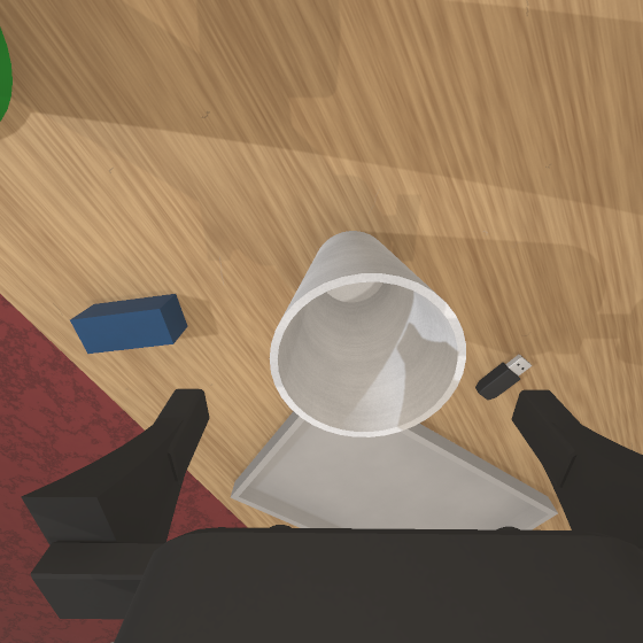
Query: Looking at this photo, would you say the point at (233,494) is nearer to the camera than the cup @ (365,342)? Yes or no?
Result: no
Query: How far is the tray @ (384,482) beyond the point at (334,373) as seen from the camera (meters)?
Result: 0.147
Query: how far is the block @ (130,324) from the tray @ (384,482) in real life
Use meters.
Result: 0.253
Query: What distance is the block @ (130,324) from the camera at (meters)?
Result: 0.222
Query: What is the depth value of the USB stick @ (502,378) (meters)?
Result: 0.251
